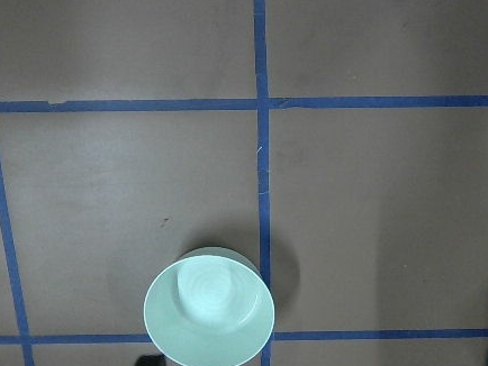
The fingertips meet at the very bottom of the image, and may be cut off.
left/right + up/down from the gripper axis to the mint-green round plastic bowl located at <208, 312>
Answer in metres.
left by 0.091 m; down by 0.115 m
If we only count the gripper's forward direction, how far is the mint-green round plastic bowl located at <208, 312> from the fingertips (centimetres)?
about 35.0 cm
